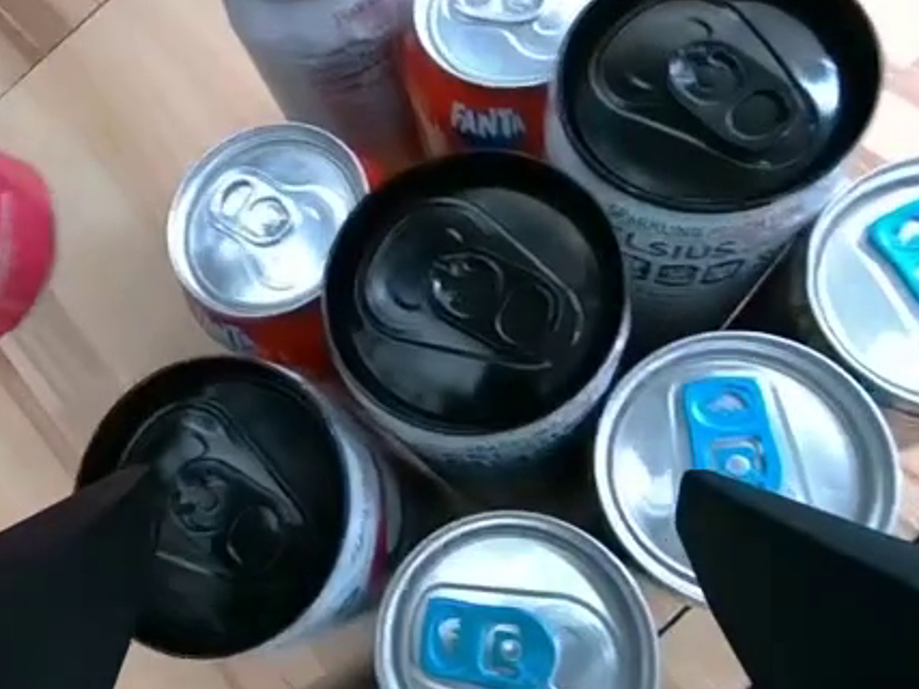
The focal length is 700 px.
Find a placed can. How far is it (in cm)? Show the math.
Pixel: (517, 644)
Endpoints: (377, 637), (655, 637)
Size in pixels = 655 - 377 = 278 px
Real size ≈ 5.2 cm
Distance = focal length * real size / size in pixels = 700 * 5.2 / 278 = 13.1 cm
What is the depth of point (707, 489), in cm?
10.0
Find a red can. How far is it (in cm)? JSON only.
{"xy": [483, 41], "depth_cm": 17.8}
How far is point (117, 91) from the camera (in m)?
0.359
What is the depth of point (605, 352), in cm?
12.1
